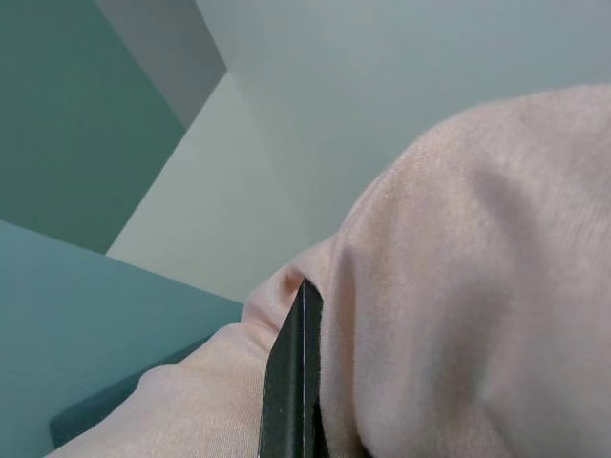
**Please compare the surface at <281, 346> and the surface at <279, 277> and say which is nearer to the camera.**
The surface at <281, 346>

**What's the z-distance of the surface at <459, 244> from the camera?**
61 millimetres

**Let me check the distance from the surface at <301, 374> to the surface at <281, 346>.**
10 millimetres

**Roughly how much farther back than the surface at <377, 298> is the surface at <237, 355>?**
49 millimetres

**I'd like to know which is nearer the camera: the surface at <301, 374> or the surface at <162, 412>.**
The surface at <301, 374>

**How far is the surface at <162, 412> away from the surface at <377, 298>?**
66 millimetres

